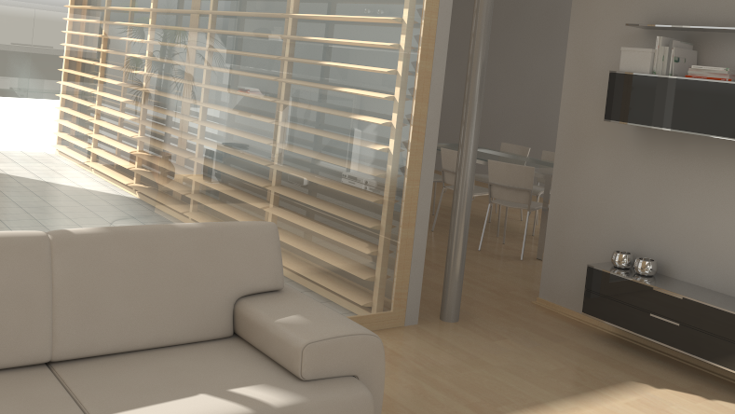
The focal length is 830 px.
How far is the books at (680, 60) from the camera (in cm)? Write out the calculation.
Endpoints: (682, 41), (682, 76)
Physical size ≈ 20.6 cm
Apparent size = 76 - 41 = 35 px
Depth = focal length · physical size / apparent size = 830 · 20.6 / 35 = 488.5 cm
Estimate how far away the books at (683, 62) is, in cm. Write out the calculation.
Endpoints: (683, 48), (683, 77)
Physical size ≈ 16.6 cm
Apparent size = 77 - 48 = 29 px
Depth = focal length · physical size / apparent size = 830 · 16.6 / 29 = 475.1 cm
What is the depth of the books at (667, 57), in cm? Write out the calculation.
Endpoints: (670, 37), (670, 75)
Physical size ≈ 22.4 cm
Apparent size = 75 - 37 = 38 px
Depth = focal length · physical size / apparent size = 830 · 22.4 / 38 = 489.3 cm
